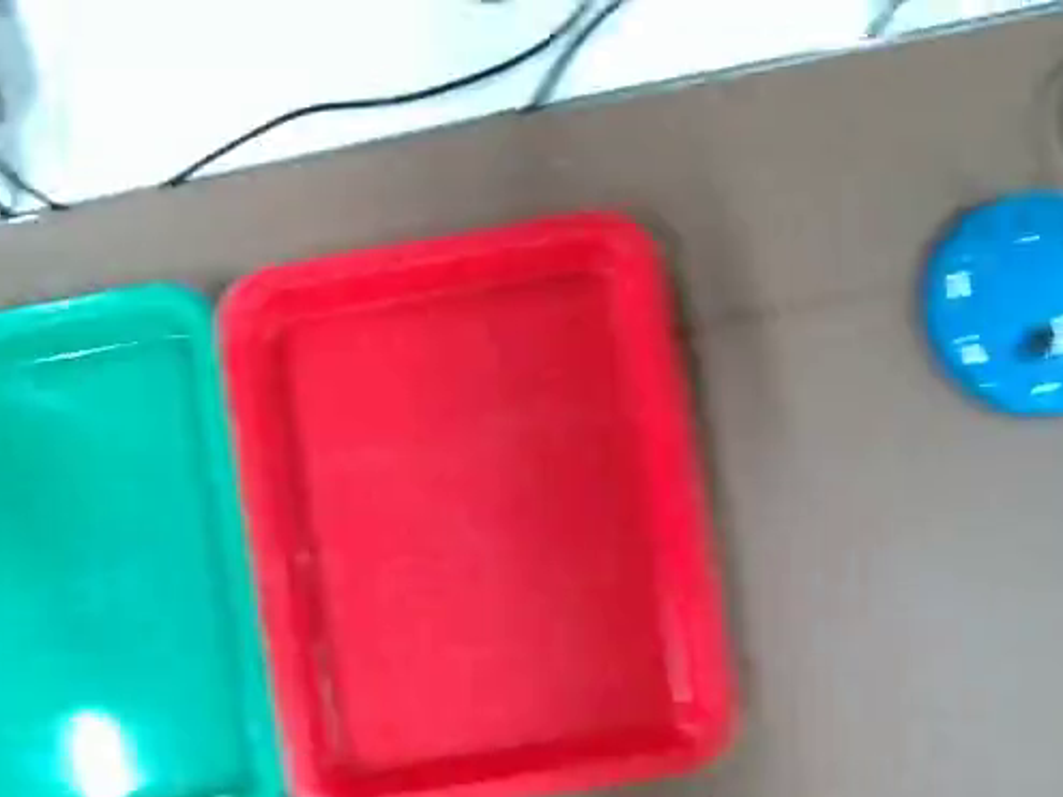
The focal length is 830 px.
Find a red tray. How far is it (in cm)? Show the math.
Position in the image: (475, 495)
Edge pixels: (255, 555), (700, 482)
Span in the image = sqrt((700 - 255)^2 + (555 - 482)^2) = 451 px
Real span ≈ 26.4 cm
Distance = focal length * real span / span in the image = 830 * 26.4 / 451 = 48.6 cm
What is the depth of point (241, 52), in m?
0.527
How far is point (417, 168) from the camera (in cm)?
52.5
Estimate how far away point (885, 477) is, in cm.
51.5
